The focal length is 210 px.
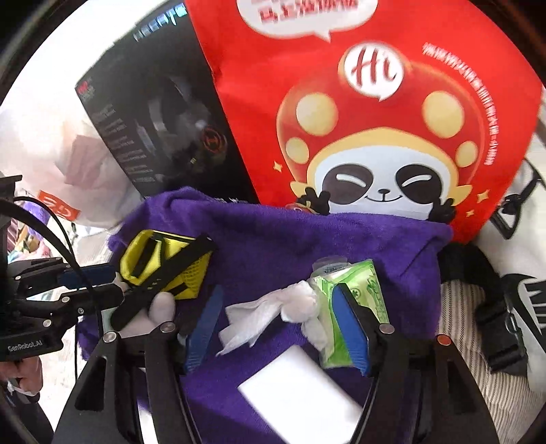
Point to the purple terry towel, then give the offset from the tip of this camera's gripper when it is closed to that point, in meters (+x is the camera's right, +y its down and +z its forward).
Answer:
(307, 239), offset (0.026, -0.030, 0.052)

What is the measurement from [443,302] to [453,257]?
4.3 centimetres

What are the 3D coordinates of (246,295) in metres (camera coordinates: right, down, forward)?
(-0.027, 0.057, 0.181)

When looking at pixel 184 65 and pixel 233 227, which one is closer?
pixel 184 65

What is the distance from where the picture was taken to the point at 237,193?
215 millimetres

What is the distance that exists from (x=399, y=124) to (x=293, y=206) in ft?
0.379

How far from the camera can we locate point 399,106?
0.089m

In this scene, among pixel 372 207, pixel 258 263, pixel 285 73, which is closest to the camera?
pixel 285 73

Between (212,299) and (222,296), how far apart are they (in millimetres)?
11

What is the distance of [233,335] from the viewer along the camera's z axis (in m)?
0.141

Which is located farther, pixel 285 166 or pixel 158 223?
pixel 158 223

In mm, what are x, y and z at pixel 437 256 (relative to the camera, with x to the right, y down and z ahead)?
(144, 22, 146)

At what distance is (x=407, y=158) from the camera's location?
0.363 feet

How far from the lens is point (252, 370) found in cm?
14.1

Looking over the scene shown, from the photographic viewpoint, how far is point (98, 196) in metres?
0.232

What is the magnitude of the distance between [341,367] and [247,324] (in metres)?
0.080

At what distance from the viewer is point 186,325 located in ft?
0.244

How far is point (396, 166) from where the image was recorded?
0.118 m
